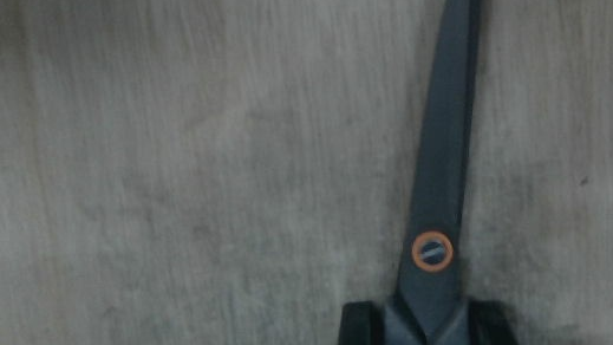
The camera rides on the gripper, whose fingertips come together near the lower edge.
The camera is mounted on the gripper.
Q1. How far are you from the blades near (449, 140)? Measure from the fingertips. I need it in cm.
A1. 6

